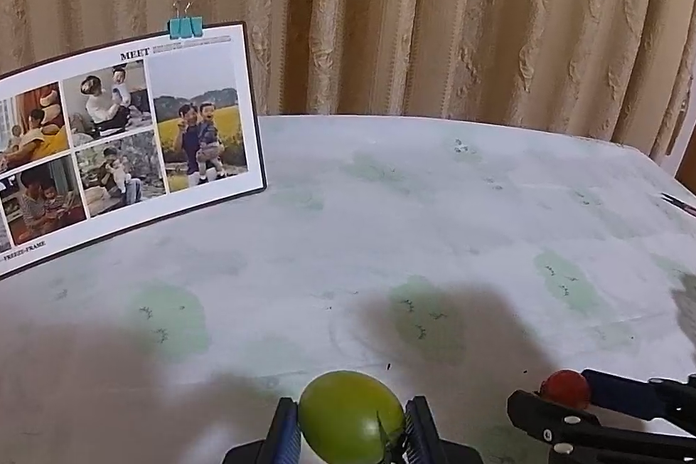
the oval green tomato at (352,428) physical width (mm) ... 28
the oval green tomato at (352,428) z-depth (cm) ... 10.7
